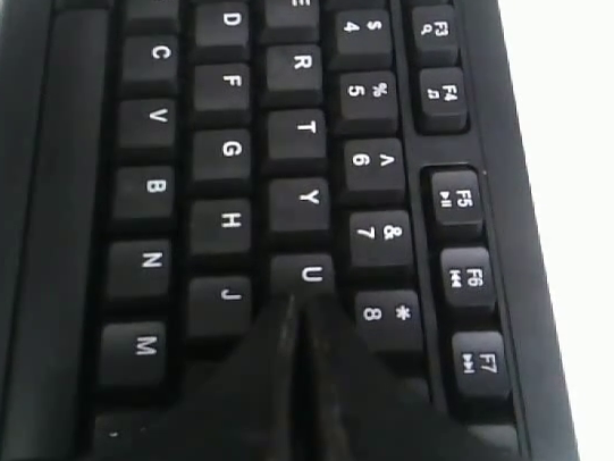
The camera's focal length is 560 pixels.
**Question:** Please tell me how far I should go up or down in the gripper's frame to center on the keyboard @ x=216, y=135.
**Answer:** up: 1.6 in

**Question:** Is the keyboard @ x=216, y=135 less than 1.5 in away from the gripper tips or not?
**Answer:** no

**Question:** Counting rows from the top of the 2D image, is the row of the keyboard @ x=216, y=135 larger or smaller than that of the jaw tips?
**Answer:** smaller

